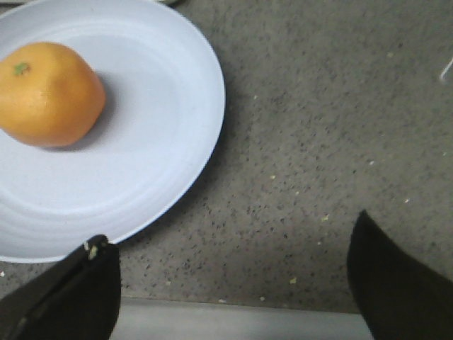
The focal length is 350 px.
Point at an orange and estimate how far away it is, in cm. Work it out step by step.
Location: (52, 95)
Edge pixels: (52, 42), (52, 146)
Size in pixels = 146 - 42 = 104 px
Physical size: about 6.9 cm
Depth = focal length * physical size / size in pixels = 350 * 6.9 / 104 = 23.2 cm
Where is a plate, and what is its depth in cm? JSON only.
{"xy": [107, 184], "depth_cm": 25.3}
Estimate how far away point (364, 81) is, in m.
0.285
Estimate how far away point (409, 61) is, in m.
0.291
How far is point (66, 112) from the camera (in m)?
0.225
